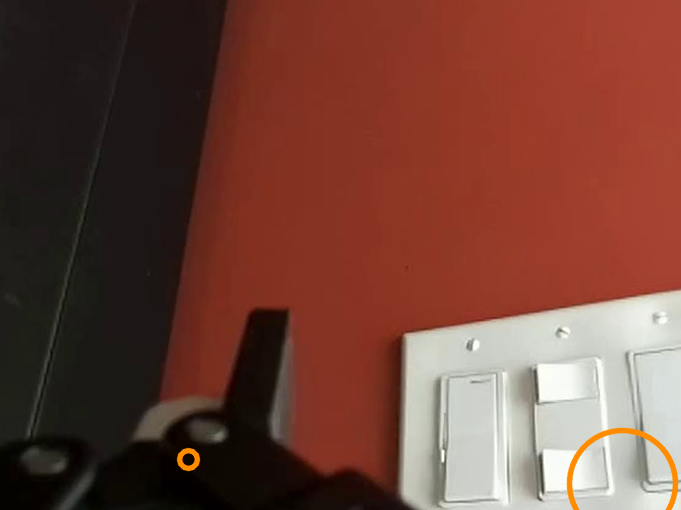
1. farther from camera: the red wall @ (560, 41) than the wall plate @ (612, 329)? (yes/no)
Yes
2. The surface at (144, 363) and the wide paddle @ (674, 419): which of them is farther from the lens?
surface at (144, 363)
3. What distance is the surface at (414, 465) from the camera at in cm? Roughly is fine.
42
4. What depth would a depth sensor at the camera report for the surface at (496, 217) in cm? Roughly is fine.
48
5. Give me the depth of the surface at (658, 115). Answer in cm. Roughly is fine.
46
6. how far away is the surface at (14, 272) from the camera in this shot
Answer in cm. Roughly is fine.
40
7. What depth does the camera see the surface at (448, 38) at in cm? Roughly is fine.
55
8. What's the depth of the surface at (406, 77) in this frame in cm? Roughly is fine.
54
